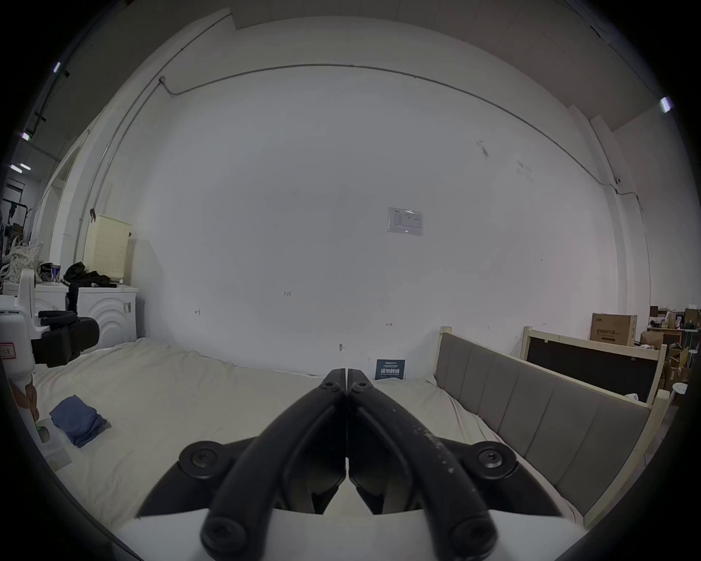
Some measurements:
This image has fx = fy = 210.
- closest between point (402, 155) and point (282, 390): point (282, 390)
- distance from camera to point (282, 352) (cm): 115.5
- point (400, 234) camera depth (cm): 122.3
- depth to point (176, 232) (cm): 115.7
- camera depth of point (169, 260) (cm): 114.5
